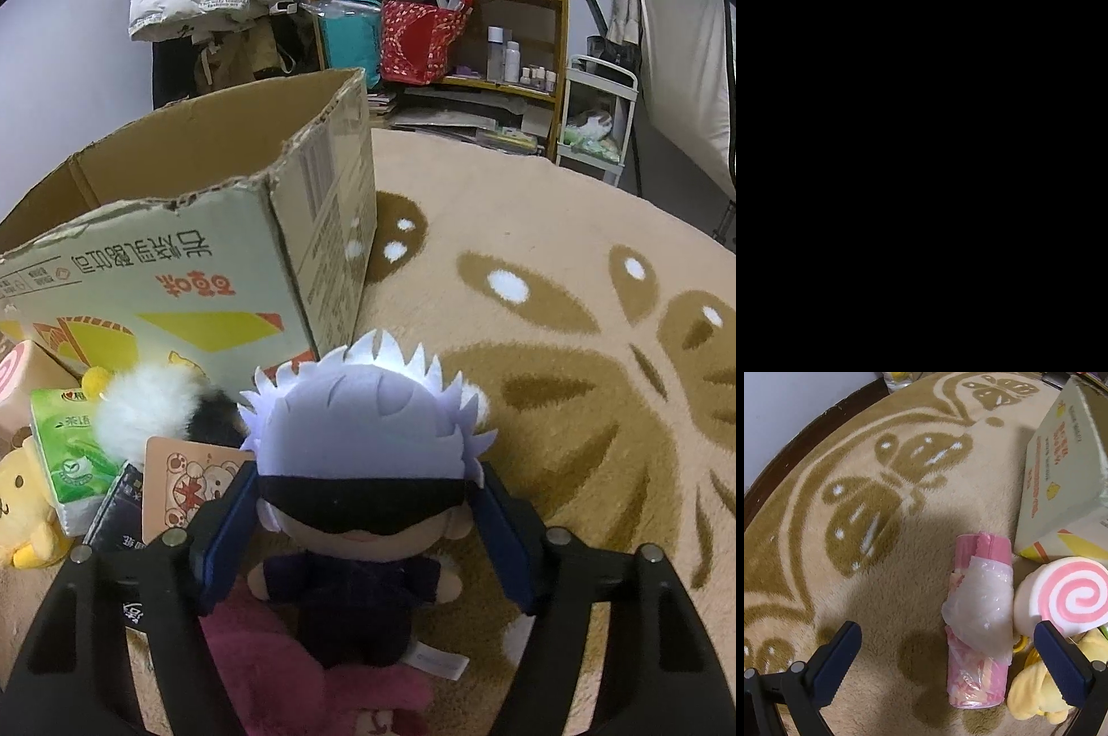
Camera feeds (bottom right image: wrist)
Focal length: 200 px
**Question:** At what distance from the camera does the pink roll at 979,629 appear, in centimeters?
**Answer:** 12.9

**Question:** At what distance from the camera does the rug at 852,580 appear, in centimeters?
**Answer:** 15.8

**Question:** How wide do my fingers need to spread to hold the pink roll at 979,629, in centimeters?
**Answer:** 4.7

